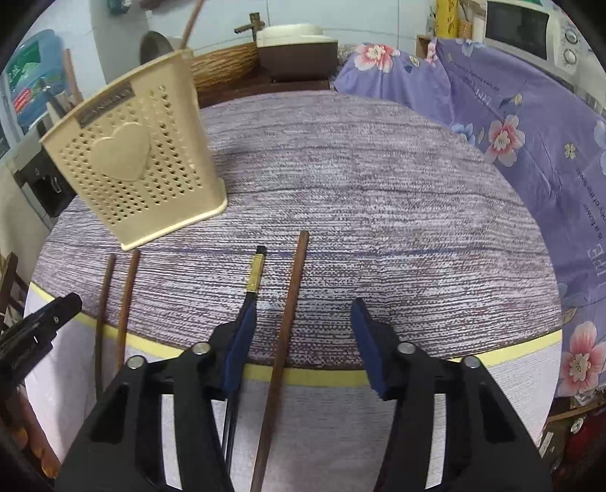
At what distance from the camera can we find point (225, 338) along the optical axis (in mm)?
83

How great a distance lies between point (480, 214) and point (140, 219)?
334 mm

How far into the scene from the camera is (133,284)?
0.171 metres

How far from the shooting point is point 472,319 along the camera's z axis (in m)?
0.127

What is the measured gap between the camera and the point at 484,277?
14.3 cm

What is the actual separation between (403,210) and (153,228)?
0.242 m

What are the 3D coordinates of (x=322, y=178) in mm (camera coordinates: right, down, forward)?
(20, -68, 235)

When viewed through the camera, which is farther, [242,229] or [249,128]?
[249,128]

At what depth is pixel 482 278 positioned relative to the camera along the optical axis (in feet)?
0.470

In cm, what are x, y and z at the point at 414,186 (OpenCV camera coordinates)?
(11.5, -6.0, 21.7)

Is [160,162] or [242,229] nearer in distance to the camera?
[160,162]

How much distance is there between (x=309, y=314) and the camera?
0.489 feet

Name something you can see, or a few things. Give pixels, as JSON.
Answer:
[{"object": "microwave", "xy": [526, 27]}, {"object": "purple floral cloth", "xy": [530, 144]}, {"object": "yellow band", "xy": [254, 276]}]

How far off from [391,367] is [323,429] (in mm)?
73

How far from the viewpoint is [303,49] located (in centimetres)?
45.3

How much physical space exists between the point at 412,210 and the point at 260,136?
0.773 feet

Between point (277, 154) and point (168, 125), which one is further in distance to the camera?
point (277, 154)

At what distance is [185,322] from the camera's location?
149mm
